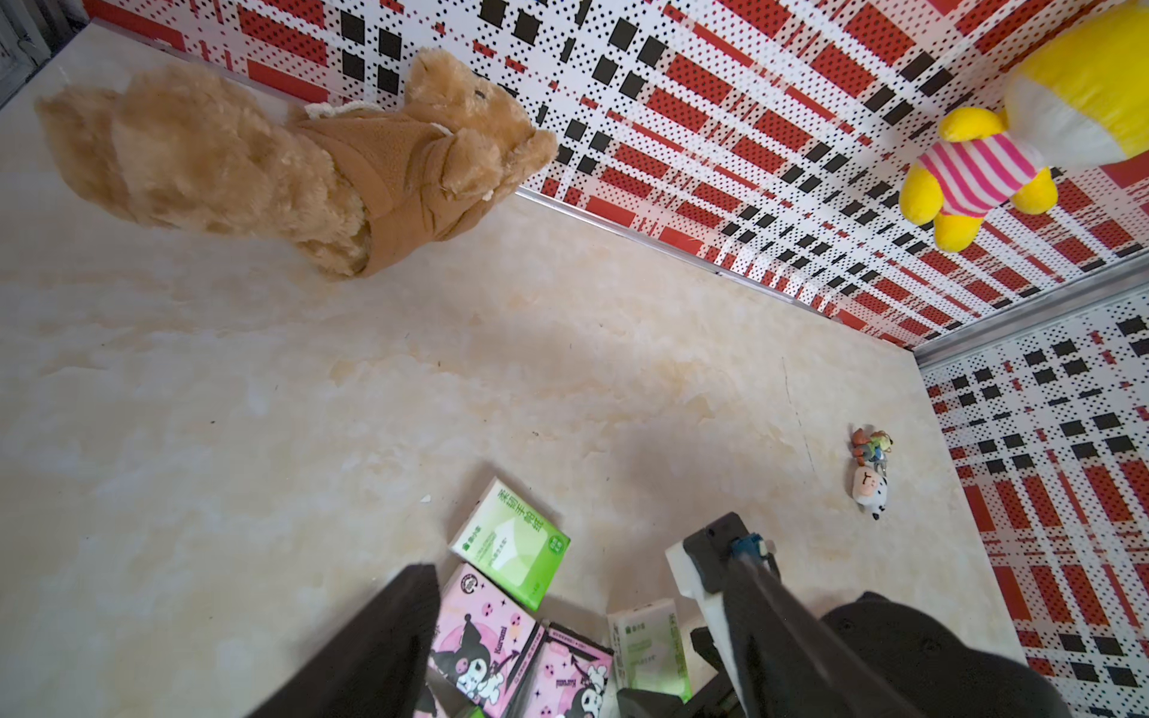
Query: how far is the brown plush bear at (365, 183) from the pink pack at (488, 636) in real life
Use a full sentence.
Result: The distance of the pink pack at (488, 636) from the brown plush bear at (365, 183) is about 28.7 cm.
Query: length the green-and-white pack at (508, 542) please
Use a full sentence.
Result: A ruler laid along the green-and-white pack at (508, 542) would read about 7.3 cm.
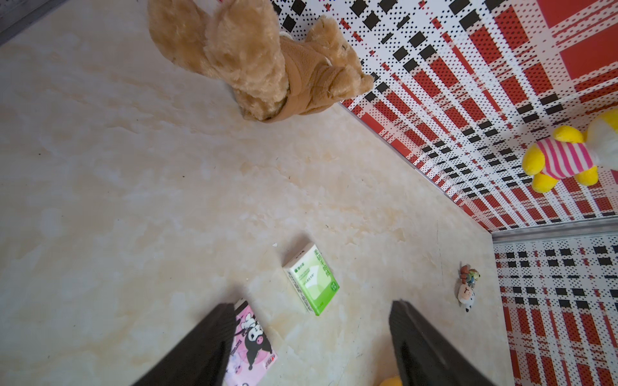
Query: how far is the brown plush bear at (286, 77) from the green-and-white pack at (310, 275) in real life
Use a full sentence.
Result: The distance of the green-and-white pack at (310, 275) from the brown plush bear at (286, 77) is about 24.0 cm.
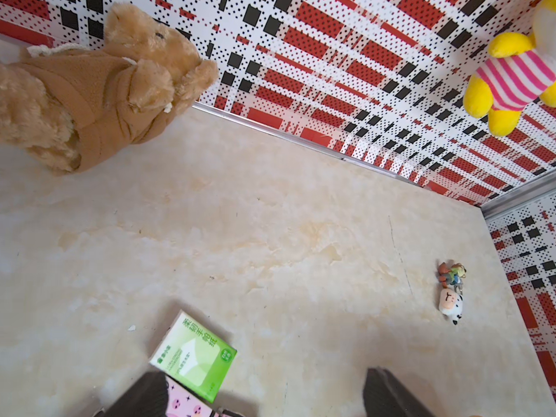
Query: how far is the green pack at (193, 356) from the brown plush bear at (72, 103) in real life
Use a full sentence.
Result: The distance of the brown plush bear at (72, 103) from the green pack at (193, 356) is about 24.9 cm.
